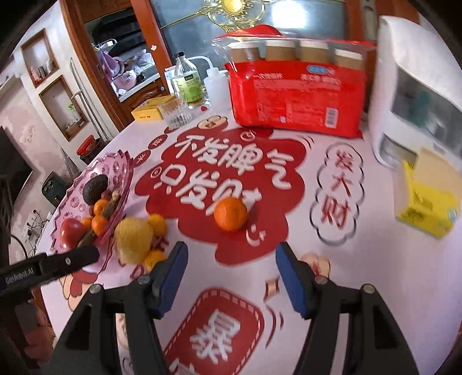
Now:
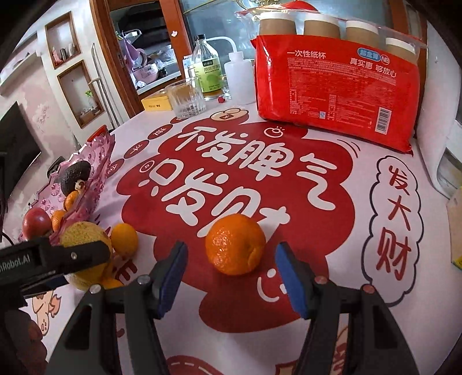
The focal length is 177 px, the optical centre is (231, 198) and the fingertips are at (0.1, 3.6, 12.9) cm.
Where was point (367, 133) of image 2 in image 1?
[319, 128]
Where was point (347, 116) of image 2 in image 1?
[302, 118]
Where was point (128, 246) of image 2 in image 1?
[161, 227]
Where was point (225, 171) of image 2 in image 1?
[216, 170]
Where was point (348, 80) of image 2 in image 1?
[301, 92]
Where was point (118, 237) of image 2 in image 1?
[154, 223]
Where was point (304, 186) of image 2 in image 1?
[270, 174]
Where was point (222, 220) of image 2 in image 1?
[220, 202]
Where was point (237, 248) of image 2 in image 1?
[232, 217]
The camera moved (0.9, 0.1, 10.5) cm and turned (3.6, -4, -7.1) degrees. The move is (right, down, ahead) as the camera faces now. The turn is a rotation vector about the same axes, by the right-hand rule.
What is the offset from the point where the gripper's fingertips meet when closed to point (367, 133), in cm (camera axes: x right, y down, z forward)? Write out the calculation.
Match in image 1: (319, 128)
Lens distortion: too large to triangulate
Depth ≈ 20.0 cm
Right of the camera ≈ 21.0 cm
Down from the camera ≈ -10.1 cm
From the fingertips = (right, down, depth) − fingertips = (21.0, -10.1, 20.0) − (0.1, 3.6, 12.9) = (20.9, -13.7, 7.1) cm
Between the fingers? no
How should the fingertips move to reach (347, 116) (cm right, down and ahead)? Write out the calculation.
Match in image 1: (302, 118)
Lens distortion: too large to triangulate
Depth ≈ 20.1 cm
Right of the camera ≈ 17.3 cm
Down from the camera ≈ -12.3 cm
From the fingertips = (right, down, depth) − fingertips = (17.3, -12.3, 20.1) − (0.1, 3.6, 12.9) = (17.2, -15.9, 7.2) cm
Between the fingers? no
